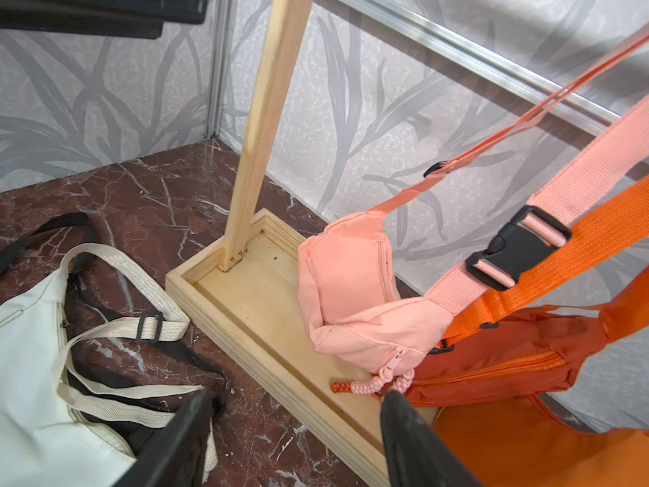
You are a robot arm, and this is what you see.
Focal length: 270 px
How far away does the spot at pixel x=14, y=48 sit from the point where this was shot in inches? The depth of the spot at pixel x=14, y=48 is 14.4 inches.
How far away does the spot at pixel x=79, y=208 sit from the point where this was shot in inches? The depth of the spot at pixel x=79, y=208 is 16.9 inches.
How far away does the spot at pixel x=437, y=382 sit from the point where this was shot in inches? The depth of the spot at pixel x=437, y=382 is 15.9 inches.
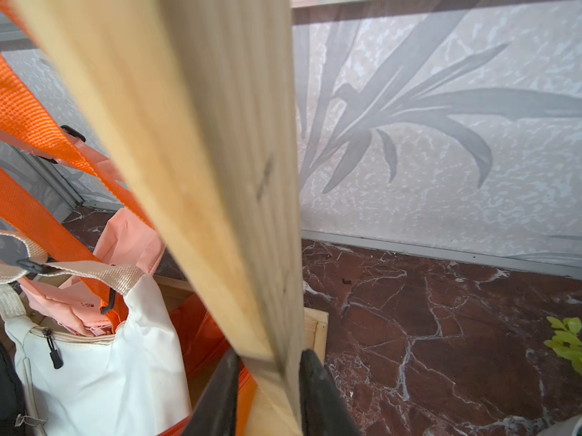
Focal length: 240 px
How far away does the spot at pixel x=310, y=363 sit from the point where this was shot in inches? The depth of the spot at pixel x=310, y=363 is 3.3 inches.
How far away does the spot at pixel x=541, y=157 sit from the point where this was shot in inches? The depth of the spot at pixel x=541, y=157 is 14.4 inches.
How far away does the spot at pixel x=481, y=254 sit from the point where this was shot in inches? The depth of the spot at pixel x=481, y=254 is 19.5 inches.
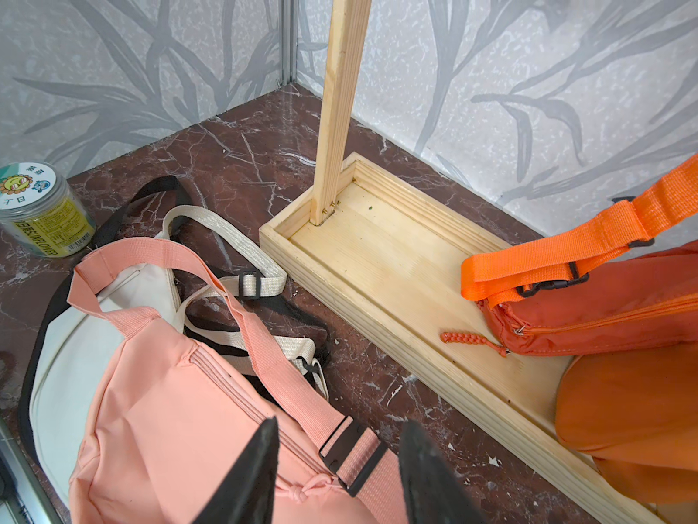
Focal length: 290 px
How far away does the spot at pixel x=130, y=324 sit from the point where this was shot in inches? The depth of the spot at pixel x=130, y=324 is 9.5 inches.
How far away does the spot at pixel x=124, y=368 sit from the point where this was shot in inches? The depth of the spot at pixel x=124, y=368 is 9.3 inches.
How far away does the spot at pixel x=272, y=377 sit from the point where this was shot in inches? The depth of the spot at pixel x=272, y=377 is 12.0 inches.
